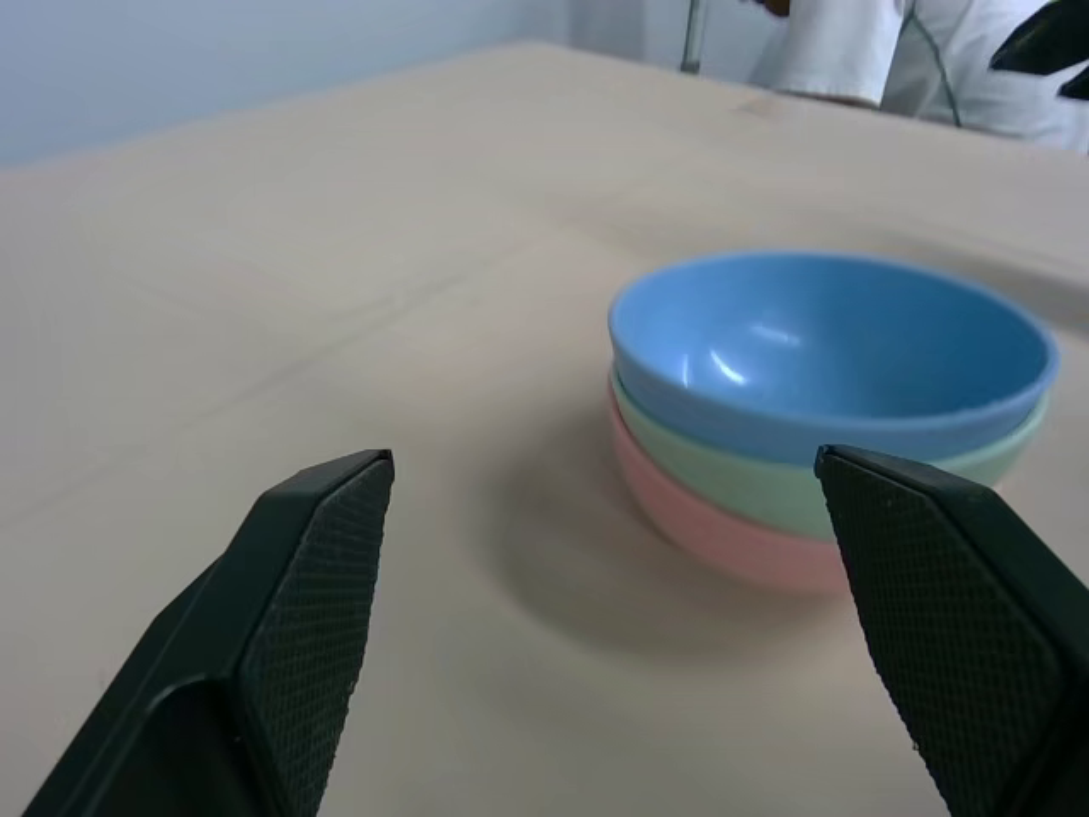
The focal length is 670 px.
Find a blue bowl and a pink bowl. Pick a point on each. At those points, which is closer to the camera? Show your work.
Blue bowl: at (827, 351), depth ≈ 27.5 cm
Pink bowl: at (732, 540), depth ≈ 20.8 cm
Depths: 20.8 < 27.5
Answer: pink bowl
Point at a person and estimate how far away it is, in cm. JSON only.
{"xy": [885, 58], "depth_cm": 85.8}
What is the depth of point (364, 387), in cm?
31.5
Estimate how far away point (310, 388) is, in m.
0.313
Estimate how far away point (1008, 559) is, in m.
0.065
